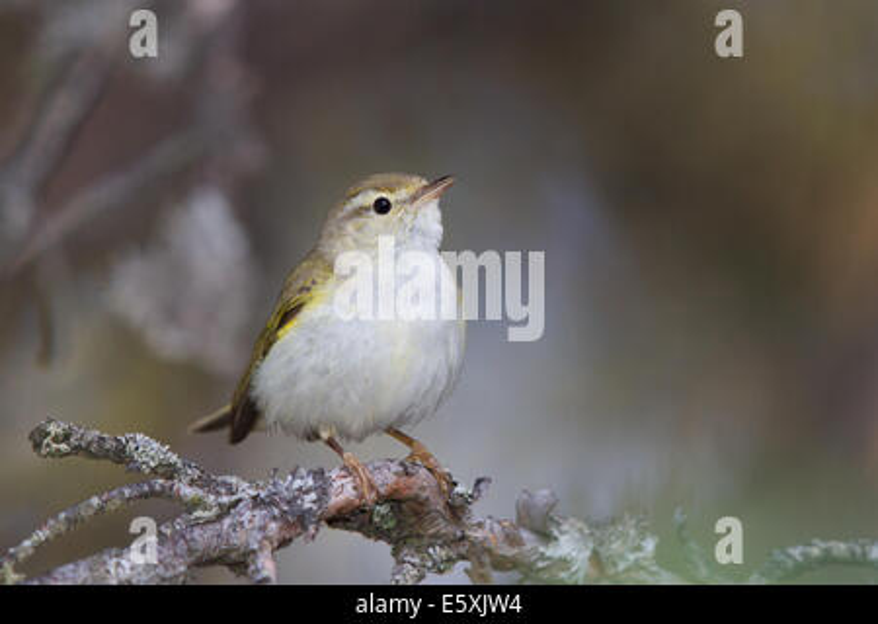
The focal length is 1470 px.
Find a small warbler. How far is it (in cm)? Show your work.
Location: (352, 353)
Edge pixels: (309, 439), (422, 178)
Size in pixels = sqrt((422 - 309)**2 + (439 - 178)**2) = 284 px
Physical size ~ 5.5 cm
Distance = focal length * physical size / size in pixels = 1470 * 5.5 / 284 = 28.5 cm
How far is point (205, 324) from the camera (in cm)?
36.2
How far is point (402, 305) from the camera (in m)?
0.278
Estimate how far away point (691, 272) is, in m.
0.344
